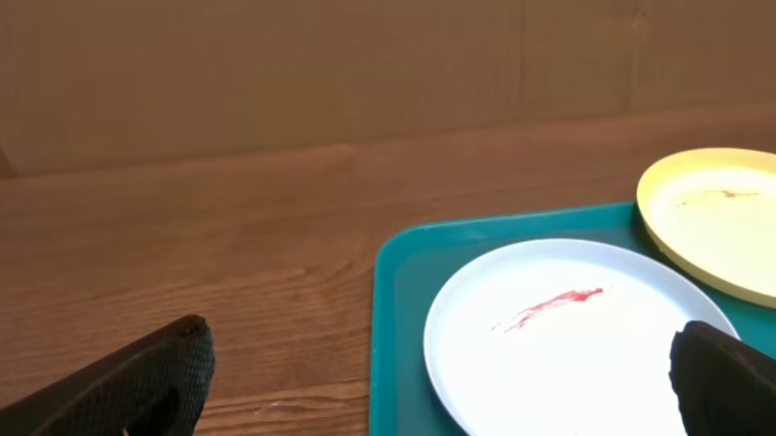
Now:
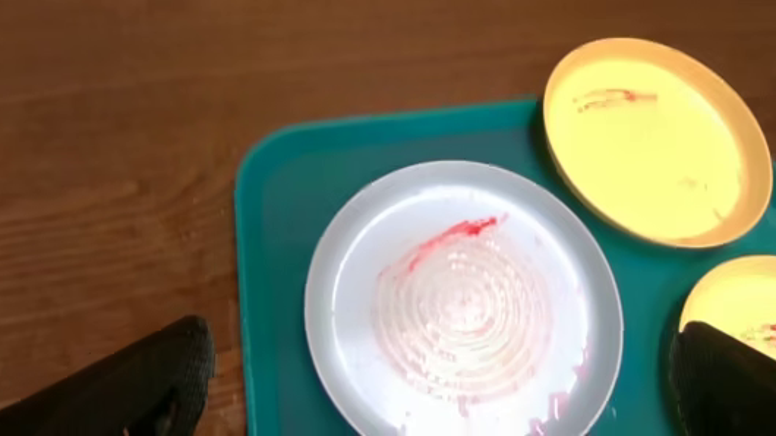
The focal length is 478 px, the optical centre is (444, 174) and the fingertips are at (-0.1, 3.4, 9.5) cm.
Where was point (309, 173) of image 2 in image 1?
[432, 259]
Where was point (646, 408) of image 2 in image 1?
out of view
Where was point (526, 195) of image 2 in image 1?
[631, 266]
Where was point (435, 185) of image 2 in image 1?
[540, 260]
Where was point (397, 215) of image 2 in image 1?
[505, 283]
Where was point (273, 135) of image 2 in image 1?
[404, 231]
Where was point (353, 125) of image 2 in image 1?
[468, 222]
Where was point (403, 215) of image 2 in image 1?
[511, 283]
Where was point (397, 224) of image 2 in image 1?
[505, 290]
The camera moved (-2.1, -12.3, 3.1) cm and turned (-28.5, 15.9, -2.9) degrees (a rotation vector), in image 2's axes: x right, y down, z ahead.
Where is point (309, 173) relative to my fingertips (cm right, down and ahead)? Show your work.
Match in image 1: (432, 259)
Lens distortion: small
With the camera's turn undone = (432, 259) rotated by (28.5, -15.9, 2.9) degrees = (290, 7)
Disparity in y = 7 − 173 = -166 px
Pixels from centre = 7 − 174 = -167 px
Depth = (focal length × move down − pixels from centre × move ahead) ÷ disparity = (478 × (-12.3) − (-167) × 3.1) ÷ (-166) = (-5879.4 − (-517.7)) ÷ (-166) = -5361.7 ÷ (-166) = 32.3 cm
Right of the camera = (x − centre x) × depth ÷ focal length = (309 − 444) × 32.3 ÷ 478 = -9.1 cm
Down from the camera = (y − centre y) × depth ÷ focal length = (173 − 174) × 32.3 ÷ 478 = -0.1 cm
From the fingertips = (right, down, depth) − fingertips = (-9.1, -0.1, 32.3) − (-0.1, 3.4, 9.5) = (-9.0, -3.5, 22.8) cm
Is that point where the fingertips would close? no
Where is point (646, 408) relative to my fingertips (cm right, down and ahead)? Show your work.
Match in image 1: out of view, so can't triangulate
Depth ≈ 27.6 cm
Right of the camera ≈ 11.8 cm
Down from the camera ≈ 13.7 cm
From the fingertips = (right, down, depth) − fingertips = (11.8, 13.7, 27.6) − (-0.1, 3.4, 9.5) = (11.9, 10.3, 18.1) cm
Is that point where the fingertips would close? no
